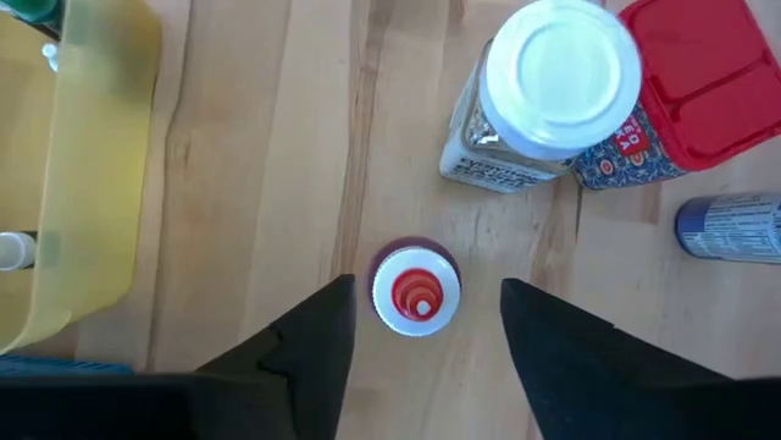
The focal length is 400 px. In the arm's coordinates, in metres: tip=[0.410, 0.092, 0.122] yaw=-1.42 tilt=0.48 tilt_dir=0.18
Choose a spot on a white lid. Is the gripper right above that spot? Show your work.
White lid: at (543, 91)
Going straight down, the gripper lands at: (429, 292)
Offset right in the image: about 0.032 m
Offset up in the image: about 0.056 m
Image right, in the arm's axes = (cos(yaw), sin(yaw)) = (cos(-1.42), sin(-1.42)) = (0.150, -0.989)
Image up, in the arm's axes = (-sin(yaw), cos(yaw)) = (0.989, 0.150)
Move = offset right * image right + offset up * image up = 0.032 * (0.150, -0.989) + 0.056 * (0.989, 0.150) = (0.060, -0.023) m
Goal = tip + move = (0.410, 0.092) + (0.060, -0.023) = (0.470, 0.069) m
Length of the move = sqrt(0.060^2 + (-0.023)^2) = 0.064 m
Lined up (within 0.02 m)? 0.064 >= 0.02, so no
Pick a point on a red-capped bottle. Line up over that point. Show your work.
Red-capped bottle: at (415, 290)
Going straight down, the gripper lands at: (429, 292)
Offset right in the image: about -0.004 m
Offset up in the image: about 0.001 m
Image right, in the arm's axes = (cos(yaw), sin(yaw)) = (cos(-1.42), sin(-1.42)) = (0.150, -0.989)
Image up, in the arm's axes = (-sin(yaw), cos(yaw)) = (0.989, 0.150)
Move = offset right * image right + offset up * image up = -0.004 * (0.150, -0.989) + 0.001 * (0.989, 0.150) = (0.000, 0.004) m
Goal = tip + move = (0.410, 0.092) + (0.000, 0.004) = (0.410, 0.096) m
Length of the move = sqrt(0.000^2 + 0.004^2) = 0.004 m
Already lined up (within 0.02 m)? 0.004 < 0.02, so yes
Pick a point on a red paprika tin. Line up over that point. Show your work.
Red paprika tin: at (683, 86)
Going straight down, the gripper lands at: (429, 292)
Offset right in the image: about 0.092 m
Offset up in the image: about 0.070 m
Image right, in the arm's axes = (cos(yaw), sin(yaw)) = (cos(-1.42), sin(-1.42)) = (0.150, -0.989)
Image up, in the arm's axes = (-sin(yaw), cos(yaw)) = (0.989, 0.150)
Move = offset right * image right + offset up * image up = 0.092 * (0.150, -0.989) + 0.070 * (0.989, 0.150) = (0.083, -0.080) m
Goal = tip + move = (0.410, 0.092) + (0.083, -0.080) = (0.493, 0.012) m
Length of the move = sqrt(0.083^2 + (-0.080)^2) = 0.115 m
Already lined up (within 0.02 m)? 0.115 >= 0.02, so no
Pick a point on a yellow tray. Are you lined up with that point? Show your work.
Yellow tray: at (73, 183)
Going straight down, the gripper lands at: (429, 292)
Offset right in the image: about -0.146 m
Offset up in the image: about 0.042 m
Image right, in the arm's axes = (cos(yaw), sin(yaw)) = (cos(-1.42), sin(-1.42)) = (0.150, -0.989)
Image up, in the arm's axes = (-sin(yaw), cos(yaw)) = (0.989, 0.150)
Move = offset right * image right + offset up * image up = -0.146 * (0.150, -0.989) + 0.042 * (0.989, 0.150) = (0.020, 0.151) m
Goal = tip + move = (0.410, 0.092) + (0.020, 0.151) = (0.430, 0.243) m
Length of the move = sqrt(0.020^2 + 0.151^2) = 0.152 m
Lined up (within 0.02 m)? 0.152 >= 0.02, so no
